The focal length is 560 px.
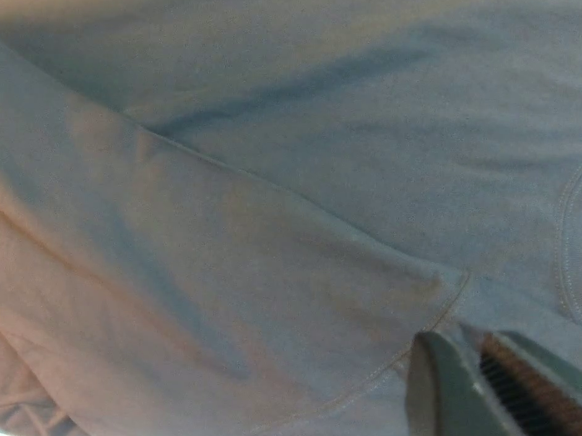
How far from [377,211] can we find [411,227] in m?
0.022

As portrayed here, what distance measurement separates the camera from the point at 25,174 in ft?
1.201

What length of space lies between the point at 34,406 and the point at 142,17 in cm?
26.2

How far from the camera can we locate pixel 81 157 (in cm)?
36.6

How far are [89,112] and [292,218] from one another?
0.156m

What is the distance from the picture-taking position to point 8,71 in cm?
38.2

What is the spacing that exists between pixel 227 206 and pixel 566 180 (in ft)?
0.667

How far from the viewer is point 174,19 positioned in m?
0.385

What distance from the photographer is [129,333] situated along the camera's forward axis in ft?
1.090

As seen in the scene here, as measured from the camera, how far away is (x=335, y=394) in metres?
0.315

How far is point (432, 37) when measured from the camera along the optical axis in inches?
14.63

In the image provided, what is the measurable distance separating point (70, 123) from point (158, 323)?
0.490 ft

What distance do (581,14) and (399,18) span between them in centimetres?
11.5

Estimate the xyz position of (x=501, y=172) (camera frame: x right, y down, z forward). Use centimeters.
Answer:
(12.7, -2.7, 34.7)

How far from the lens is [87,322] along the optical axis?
336 mm

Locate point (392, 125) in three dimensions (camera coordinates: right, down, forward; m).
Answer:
(0.064, -0.058, 0.357)

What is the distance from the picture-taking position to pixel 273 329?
32.7 cm

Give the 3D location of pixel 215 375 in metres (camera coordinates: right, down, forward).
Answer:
(-0.044, 0.091, 0.322)
